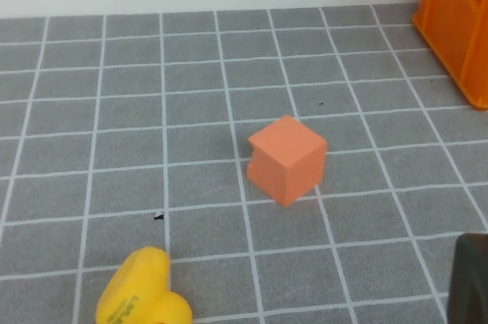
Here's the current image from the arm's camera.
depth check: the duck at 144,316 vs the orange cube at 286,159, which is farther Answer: It's the orange cube.
